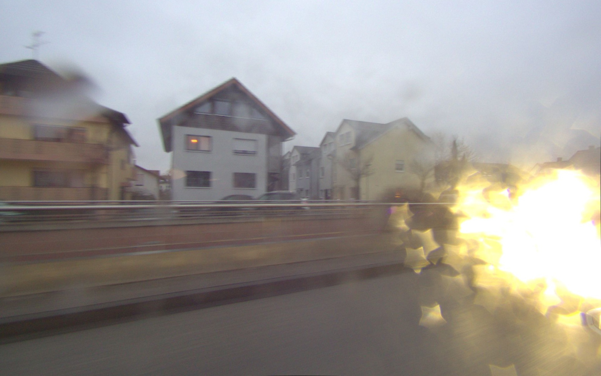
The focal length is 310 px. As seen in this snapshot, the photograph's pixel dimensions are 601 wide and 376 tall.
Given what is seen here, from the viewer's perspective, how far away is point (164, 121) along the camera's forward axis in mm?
23970

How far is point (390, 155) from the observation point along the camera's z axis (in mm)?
32103

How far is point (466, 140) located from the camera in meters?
40.5

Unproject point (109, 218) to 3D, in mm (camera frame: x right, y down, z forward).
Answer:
(-2743, 389, 4369)

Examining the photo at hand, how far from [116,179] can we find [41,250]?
16863 mm

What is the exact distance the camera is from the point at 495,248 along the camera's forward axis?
5686mm

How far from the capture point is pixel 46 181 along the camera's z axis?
67.7ft

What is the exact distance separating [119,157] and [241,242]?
1901cm

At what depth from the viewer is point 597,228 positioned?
5.08 metres

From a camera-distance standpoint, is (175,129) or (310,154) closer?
(175,129)

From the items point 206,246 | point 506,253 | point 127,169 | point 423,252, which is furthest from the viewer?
point 127,169

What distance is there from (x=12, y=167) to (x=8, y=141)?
2007 millimetres

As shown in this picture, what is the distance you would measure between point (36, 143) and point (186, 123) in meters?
9.11

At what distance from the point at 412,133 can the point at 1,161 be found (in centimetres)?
3424

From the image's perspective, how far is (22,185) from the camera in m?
18.8

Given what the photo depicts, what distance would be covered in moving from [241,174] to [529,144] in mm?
22236

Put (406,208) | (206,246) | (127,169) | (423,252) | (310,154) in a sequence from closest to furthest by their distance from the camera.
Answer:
(423,252)
(406,208)
(206,246)
(127,169)
(310,154)

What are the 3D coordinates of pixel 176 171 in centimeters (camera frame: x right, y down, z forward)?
(-969, -138, 2355)

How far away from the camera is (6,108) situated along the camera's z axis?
19354mm

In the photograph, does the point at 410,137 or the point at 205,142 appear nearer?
the point at 205,142

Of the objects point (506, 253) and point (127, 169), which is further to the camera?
point (127, 169)

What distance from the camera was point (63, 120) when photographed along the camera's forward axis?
2074 cm

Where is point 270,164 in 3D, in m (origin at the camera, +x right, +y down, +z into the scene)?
(-2.74, -2.17, 26.50)
